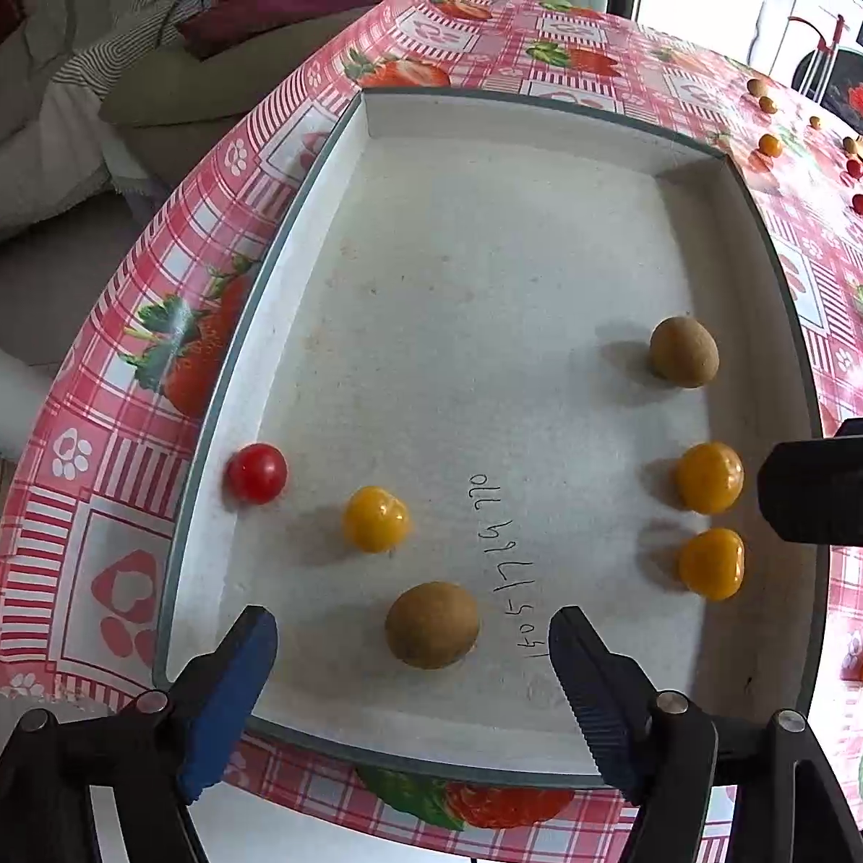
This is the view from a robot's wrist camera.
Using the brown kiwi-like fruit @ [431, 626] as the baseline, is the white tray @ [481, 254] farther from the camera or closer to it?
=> farther
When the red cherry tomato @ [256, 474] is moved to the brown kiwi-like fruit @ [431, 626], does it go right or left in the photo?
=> right
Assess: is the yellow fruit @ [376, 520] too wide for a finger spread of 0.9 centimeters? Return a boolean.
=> true
